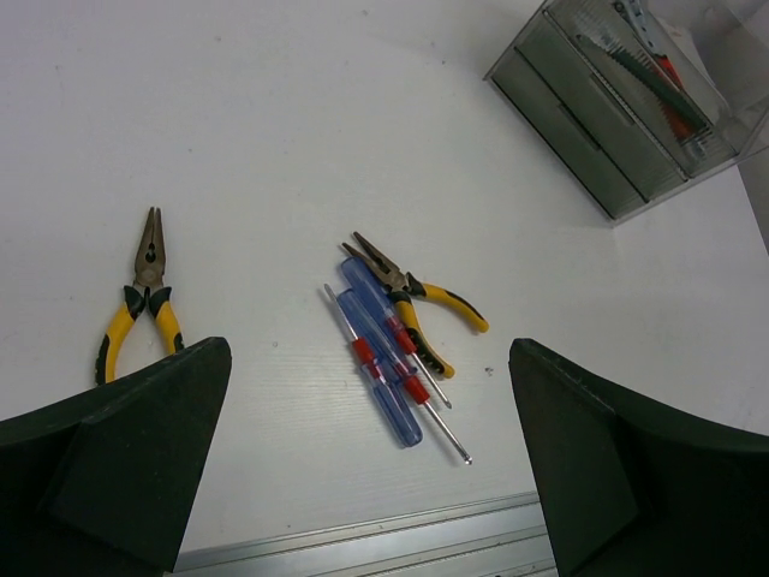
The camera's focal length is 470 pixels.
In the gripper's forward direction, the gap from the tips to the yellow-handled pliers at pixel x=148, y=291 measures 14.3 cm.
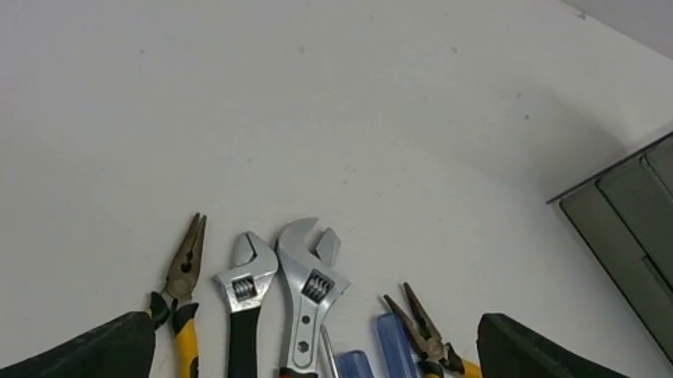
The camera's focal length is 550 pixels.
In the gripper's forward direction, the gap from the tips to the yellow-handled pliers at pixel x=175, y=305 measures 13.2 cm.
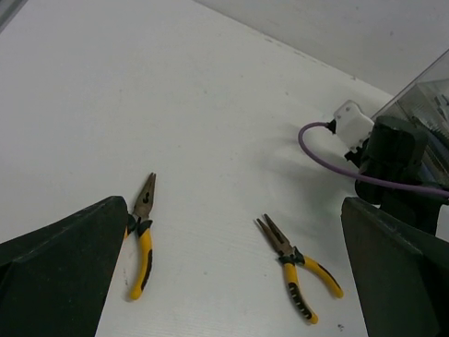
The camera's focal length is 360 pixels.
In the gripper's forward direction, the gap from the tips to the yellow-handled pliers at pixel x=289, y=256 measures 13.7 cm.
